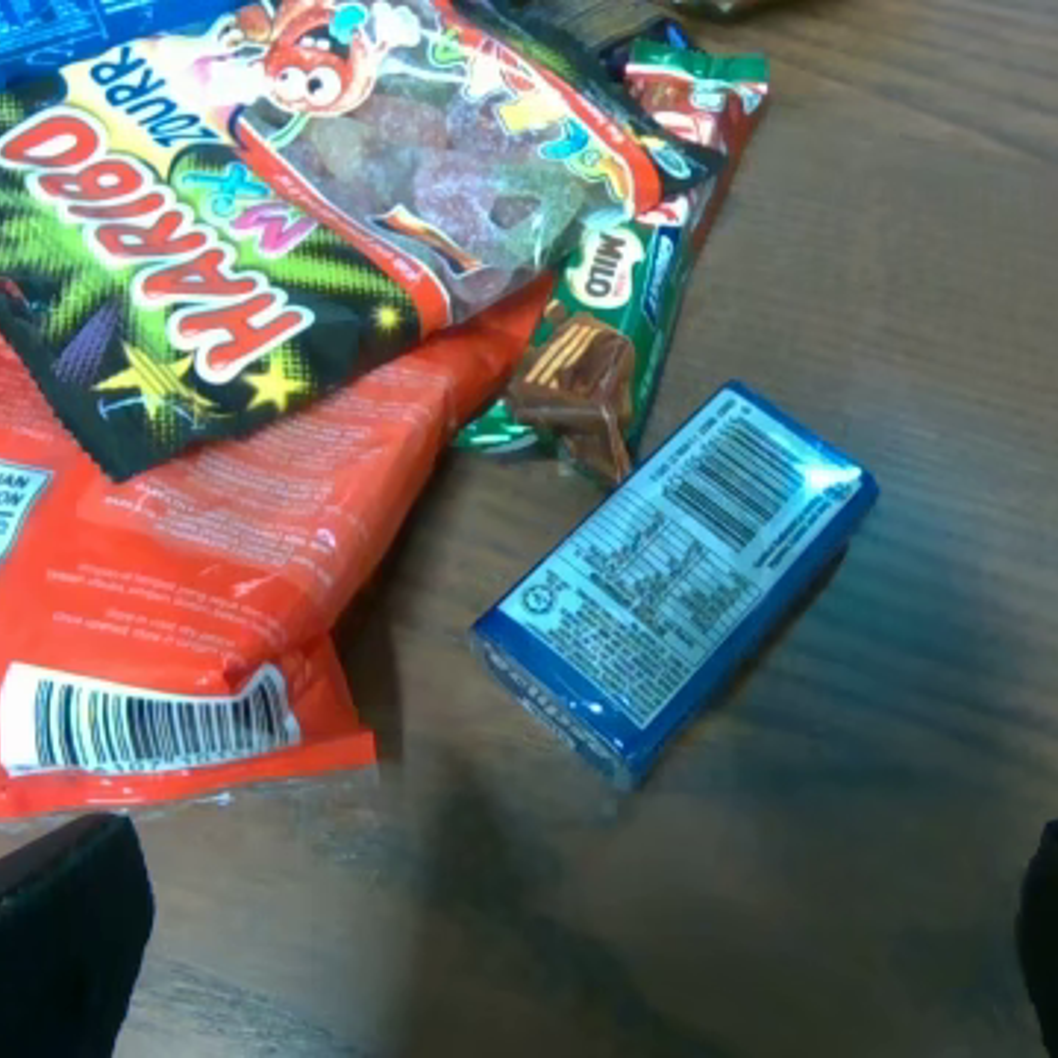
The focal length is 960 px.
What horizontal direction, left or right, takes the Haribo bag located at <189, 218> to the blue box located at <677, 574> in this picture?
Right
Look at the green wrapper: is the Haribo bag located at <189, 218> to its left or its right in the photo?
Left
Toward the blue box located at <677, 574>: must the red bag located at <72, 589> shift left or right in the frame?
Right
Toward the green wrapper, does the blue box located at <677, 574> need to move up or down in the image?
Up
On screen, must the blue box located at <677, 574> move down or up to reach the Haribo bag located at <189, 218>?
Up
